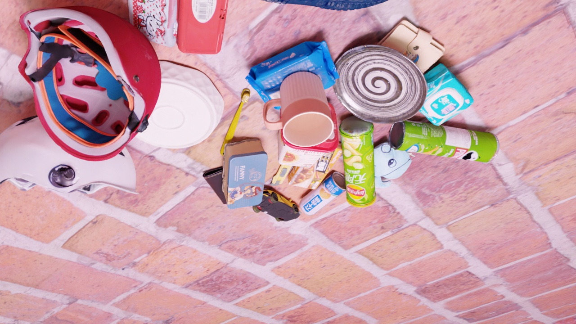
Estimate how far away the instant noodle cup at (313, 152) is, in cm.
84.1
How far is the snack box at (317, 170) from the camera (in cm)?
96.8
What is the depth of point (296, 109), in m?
0.67
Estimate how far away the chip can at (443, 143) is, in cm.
90.8
